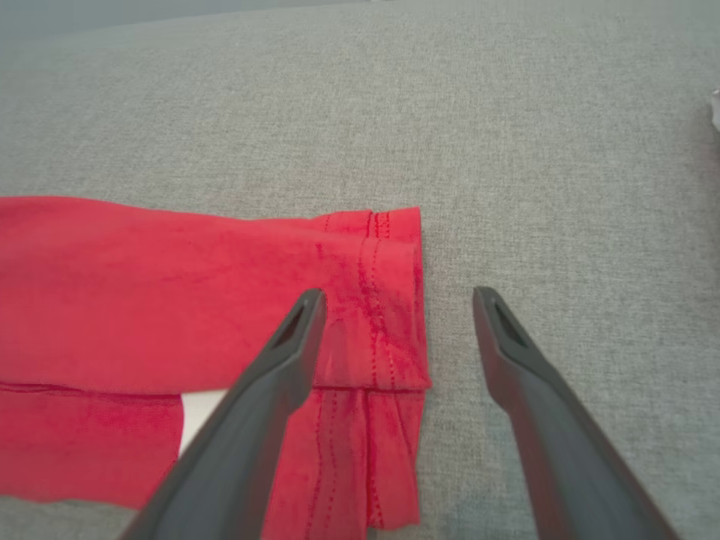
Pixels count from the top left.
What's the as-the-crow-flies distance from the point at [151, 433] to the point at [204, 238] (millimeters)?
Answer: 74 millimeters
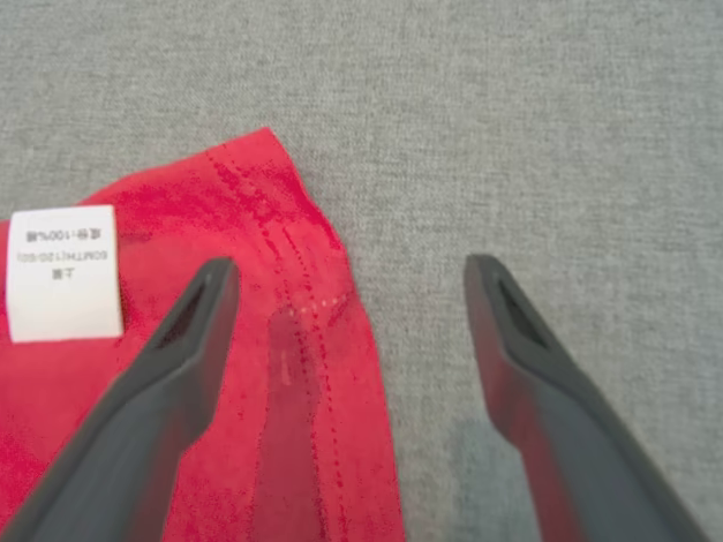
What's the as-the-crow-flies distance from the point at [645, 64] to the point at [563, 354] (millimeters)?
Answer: 108 millimeters
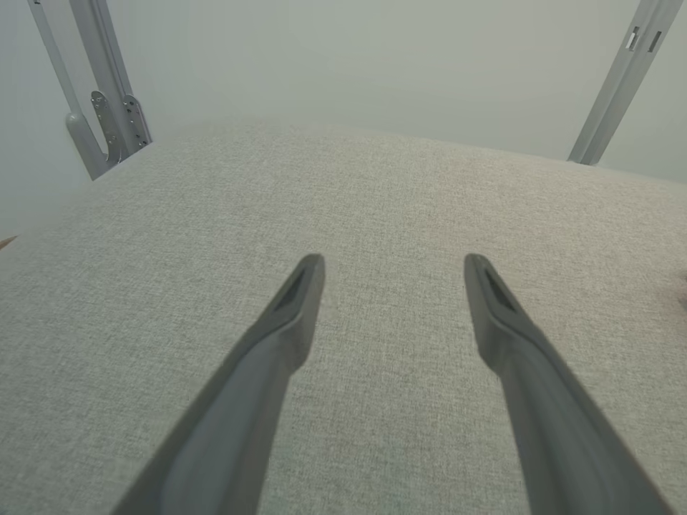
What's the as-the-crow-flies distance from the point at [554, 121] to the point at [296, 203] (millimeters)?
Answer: 626 millimeters
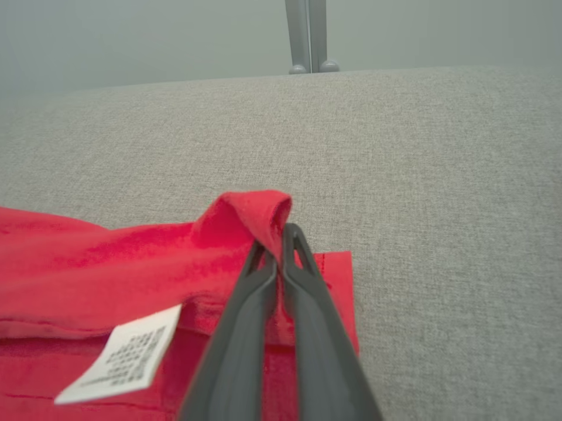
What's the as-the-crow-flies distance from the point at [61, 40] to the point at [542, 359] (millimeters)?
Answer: 943 millimeters
